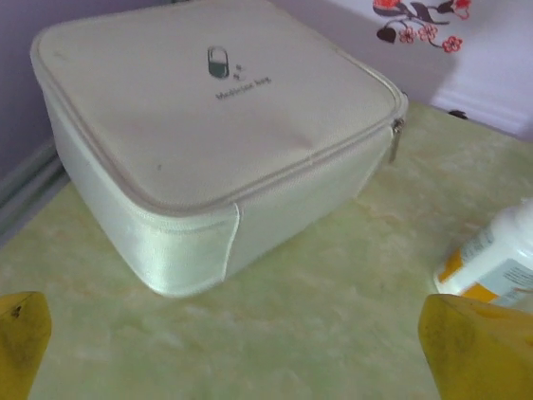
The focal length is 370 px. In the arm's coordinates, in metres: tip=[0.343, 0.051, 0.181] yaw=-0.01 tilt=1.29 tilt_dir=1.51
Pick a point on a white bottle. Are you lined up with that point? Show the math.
White bottle: pixel (495, 266)
Spot straight below the gripper: below the image
Offset right in the image ≈ 0.197 m
Offset up in the image ≈ 0.087 m
Image right, in the arm's axes = (cos(yaw), sin(yaw)) = (cos(-0.01), sin(-0.01)) = (1.000, -0.010)
Image up, in the arm's axes = (-sin(yaw), cos(yaw)) = (0.010, 1.000)
Move = offset right × image right + offset up × image up = 0.197 × (1.000, -0.010) + 0.087 × (0.010, 1.000) = (0.198, 0.085) m
New position = tip + move = (0.343, 0.051) + (0.198, 0.085) = (0.541, 0.136) m
Distance to move = √(0.198² + 0.085²) = 0.215 m
Lined up (within 0.02 m)? 0.215 ≥ 0.02, so no
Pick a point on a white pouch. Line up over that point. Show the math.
White pouch: pixel (210, 135)
Spot straight below the gripper: below the image
Offset right in the image ≈ -0.004 m
Offset up in the image ≈ 0.144 m
Image right, in the arm's axes = (cos(yaw), sin(yaw)) = (cos(-0.01), sin(-0.01)) = (1.000, -0.010)
Image up, in the arm's axes = (-sin(yaw), cos(yaw)) = (0.010, 1.000)
Move = offset right × image right + offset up × image up = -0.004 × (1.000, -0.010) + 0.144 × (0.010, 1.000) = (-0.003, 0.144) m
New position = tip + move = (0.343, 0.051) + (-0.003, 0.144) = (0.340, 0.195) m
Distance to move = √((-0.003)² + 0.144²) = 0.144 m
Lined up already (within 0.02 m)? 0.144 ≥ 0.02, so no
